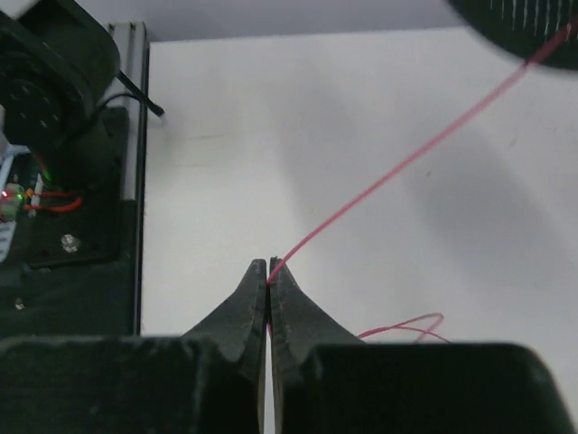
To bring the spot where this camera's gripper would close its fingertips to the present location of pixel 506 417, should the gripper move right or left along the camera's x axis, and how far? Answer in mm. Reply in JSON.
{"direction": "right", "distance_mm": 24}

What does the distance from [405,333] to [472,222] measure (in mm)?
131

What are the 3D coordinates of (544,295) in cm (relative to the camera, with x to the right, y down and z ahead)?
(19.9, 6.1, 31.1)

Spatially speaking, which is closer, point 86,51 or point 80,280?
point 86,51

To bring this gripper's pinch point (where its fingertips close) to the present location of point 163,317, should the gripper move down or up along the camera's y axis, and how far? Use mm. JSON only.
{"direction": "down", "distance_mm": 54}

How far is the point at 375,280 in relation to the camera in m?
0.309

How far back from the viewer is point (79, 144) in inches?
11.86

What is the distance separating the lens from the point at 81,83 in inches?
9.97

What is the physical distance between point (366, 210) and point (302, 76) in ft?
0.723

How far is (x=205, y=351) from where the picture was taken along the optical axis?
3.3 cm

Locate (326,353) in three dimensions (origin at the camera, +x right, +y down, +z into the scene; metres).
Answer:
(0.003, 0.011, 0.032)

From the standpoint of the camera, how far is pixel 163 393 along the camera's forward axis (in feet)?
0.097

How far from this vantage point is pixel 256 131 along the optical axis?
1.358 ft

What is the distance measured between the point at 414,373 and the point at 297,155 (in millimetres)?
371

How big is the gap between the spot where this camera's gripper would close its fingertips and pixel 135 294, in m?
0.181

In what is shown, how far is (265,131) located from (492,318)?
0.271m

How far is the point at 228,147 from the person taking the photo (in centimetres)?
39.5

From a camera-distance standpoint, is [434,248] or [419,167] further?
[419,167]

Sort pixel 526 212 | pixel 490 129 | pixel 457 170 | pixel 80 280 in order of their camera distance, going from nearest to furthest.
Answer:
pixel 80 280, pixel 526 212, pixel 457 170, pixel 490 129

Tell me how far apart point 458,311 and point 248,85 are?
335 mm

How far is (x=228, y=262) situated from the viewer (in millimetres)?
310

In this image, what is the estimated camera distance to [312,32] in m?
0.593

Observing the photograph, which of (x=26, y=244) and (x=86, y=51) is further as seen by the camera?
(x=26, y=244)

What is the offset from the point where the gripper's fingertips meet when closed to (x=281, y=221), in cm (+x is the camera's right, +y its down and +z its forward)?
(0.1, -1.5, 19.0)

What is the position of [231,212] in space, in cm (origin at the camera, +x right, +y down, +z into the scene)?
(-5.1, -0.4, 34.3)

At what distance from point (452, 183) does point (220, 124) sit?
243mm

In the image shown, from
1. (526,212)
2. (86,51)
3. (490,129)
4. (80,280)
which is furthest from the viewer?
(490,129)
